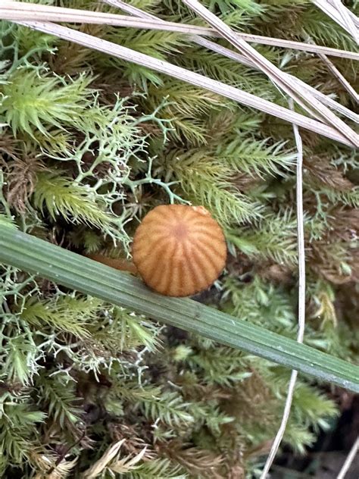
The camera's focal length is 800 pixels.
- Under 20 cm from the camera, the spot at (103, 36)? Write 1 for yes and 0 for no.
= 1
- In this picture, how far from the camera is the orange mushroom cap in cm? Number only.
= 8.9
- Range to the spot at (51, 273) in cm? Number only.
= 8.9
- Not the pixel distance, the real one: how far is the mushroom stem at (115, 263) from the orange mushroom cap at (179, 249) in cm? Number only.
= 1.8
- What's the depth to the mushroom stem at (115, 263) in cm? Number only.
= 10.5
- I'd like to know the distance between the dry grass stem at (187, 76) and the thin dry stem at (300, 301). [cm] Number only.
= 3.7
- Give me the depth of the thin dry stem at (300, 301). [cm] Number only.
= 11.8
